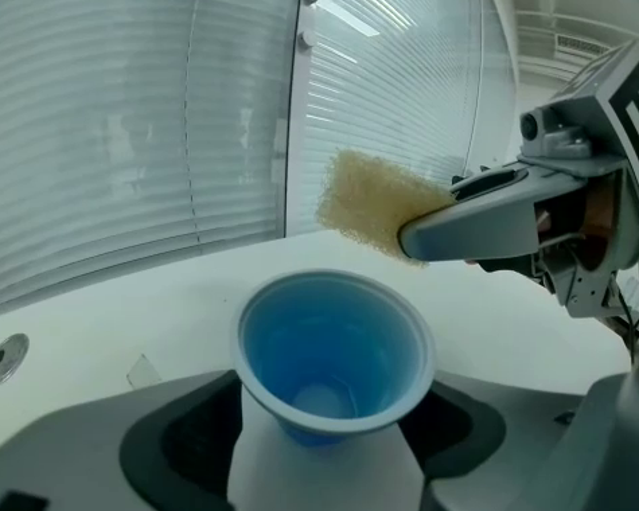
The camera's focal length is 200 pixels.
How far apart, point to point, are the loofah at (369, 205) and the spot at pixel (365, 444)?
5.4 inches

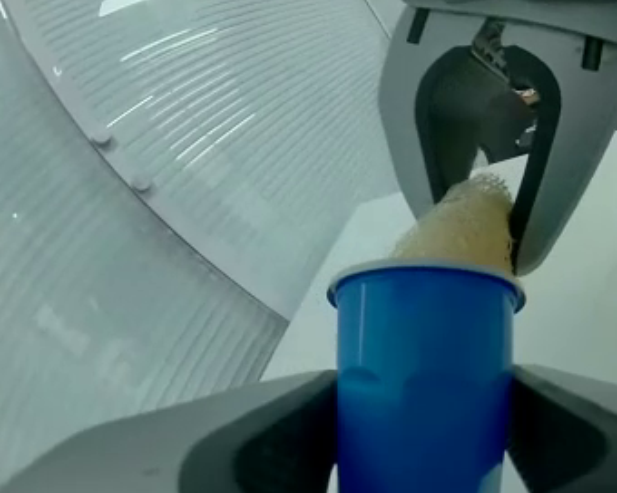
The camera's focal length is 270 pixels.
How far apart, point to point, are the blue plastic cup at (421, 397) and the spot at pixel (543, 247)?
2.8 inches

